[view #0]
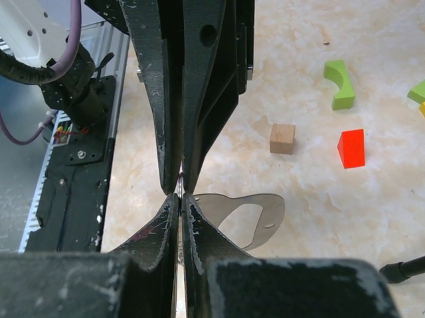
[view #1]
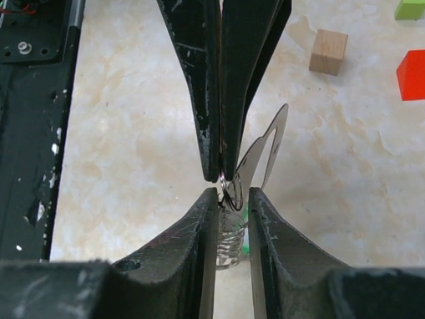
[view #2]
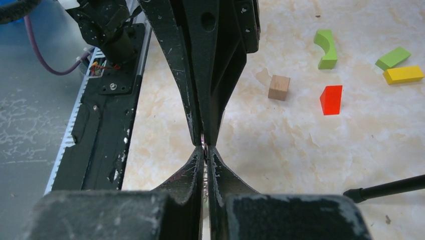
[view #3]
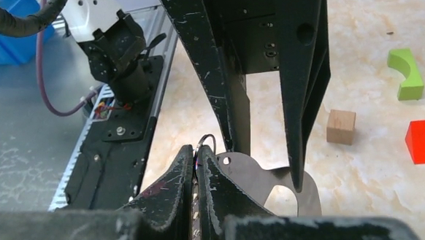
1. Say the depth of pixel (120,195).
approximately 42.9 centimeters
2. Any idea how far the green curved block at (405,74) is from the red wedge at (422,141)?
approximately 12.4 centimeters
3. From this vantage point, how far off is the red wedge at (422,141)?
approximately 35.3 centimeters
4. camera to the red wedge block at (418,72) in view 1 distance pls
approximately 32.2 centimeters
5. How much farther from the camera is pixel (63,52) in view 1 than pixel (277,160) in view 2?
6.5 centimeters
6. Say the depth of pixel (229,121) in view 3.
approximately 16.4 centimeters
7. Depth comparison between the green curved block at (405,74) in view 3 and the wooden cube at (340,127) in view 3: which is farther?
the green curved block
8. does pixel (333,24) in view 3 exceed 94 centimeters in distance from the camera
no
